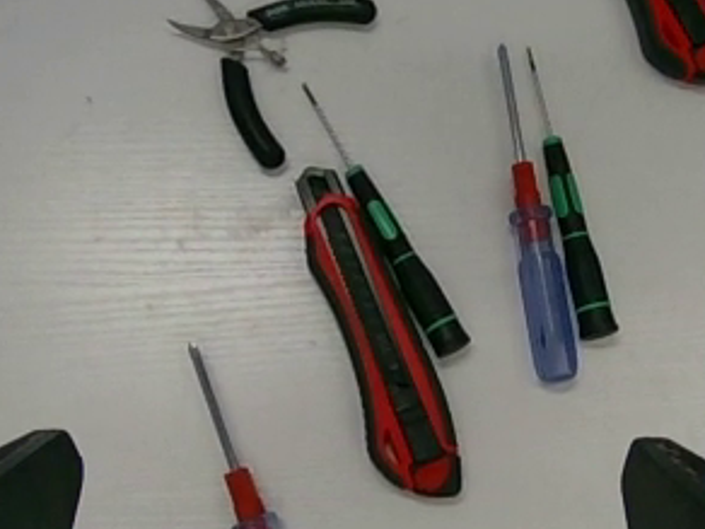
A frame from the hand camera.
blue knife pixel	Not in the image
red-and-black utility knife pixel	(382, 334)
